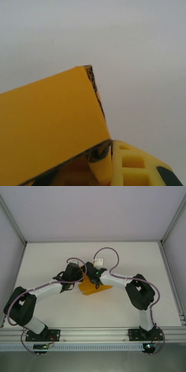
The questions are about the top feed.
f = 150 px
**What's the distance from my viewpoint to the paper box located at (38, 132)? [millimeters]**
52

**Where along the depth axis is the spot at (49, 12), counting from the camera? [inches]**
10.6

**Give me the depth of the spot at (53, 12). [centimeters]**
26.9

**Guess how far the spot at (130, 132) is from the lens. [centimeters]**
18.1

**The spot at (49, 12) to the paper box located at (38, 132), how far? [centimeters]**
27.2

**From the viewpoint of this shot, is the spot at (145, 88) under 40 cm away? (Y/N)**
Y

